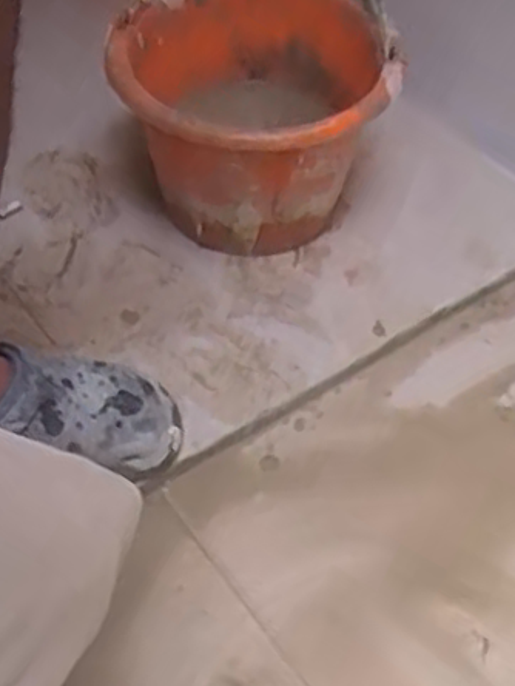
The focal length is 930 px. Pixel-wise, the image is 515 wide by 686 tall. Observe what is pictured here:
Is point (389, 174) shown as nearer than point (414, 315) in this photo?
No

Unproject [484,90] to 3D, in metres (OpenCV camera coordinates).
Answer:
(0.247, -0.274, 1.001)

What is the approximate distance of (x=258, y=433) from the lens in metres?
0.810

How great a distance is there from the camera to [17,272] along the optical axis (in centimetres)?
88.1

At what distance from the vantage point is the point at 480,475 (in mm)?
802

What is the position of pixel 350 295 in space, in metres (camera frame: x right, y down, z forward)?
(0.089, -0.046, 0.892)

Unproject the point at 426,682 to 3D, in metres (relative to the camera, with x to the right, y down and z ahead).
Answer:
(0.119, 0.238, 0.690)

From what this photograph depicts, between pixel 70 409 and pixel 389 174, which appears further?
pixel 389 174

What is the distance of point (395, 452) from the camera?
0.812 meters

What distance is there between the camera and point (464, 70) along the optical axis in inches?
39.63

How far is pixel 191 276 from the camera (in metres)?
0.891

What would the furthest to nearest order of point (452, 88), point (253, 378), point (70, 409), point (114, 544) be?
point (452, 88) > point (253, 378) > point (70, 409) > point (114, 544)

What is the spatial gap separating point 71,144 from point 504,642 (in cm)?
68.4

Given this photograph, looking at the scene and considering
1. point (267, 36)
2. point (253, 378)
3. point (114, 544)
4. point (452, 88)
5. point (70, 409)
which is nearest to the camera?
point (114, 544)

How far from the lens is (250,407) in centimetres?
80.1

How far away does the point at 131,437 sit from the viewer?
0.726 metres

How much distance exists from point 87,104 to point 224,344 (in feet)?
1.172

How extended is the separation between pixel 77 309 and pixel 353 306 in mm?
257

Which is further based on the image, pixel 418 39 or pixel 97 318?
pixel 418 39

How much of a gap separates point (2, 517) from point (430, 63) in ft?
2.518

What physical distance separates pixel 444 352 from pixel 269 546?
25.9 centimetres

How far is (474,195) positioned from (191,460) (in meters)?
0.445

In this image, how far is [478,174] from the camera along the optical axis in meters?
1.015
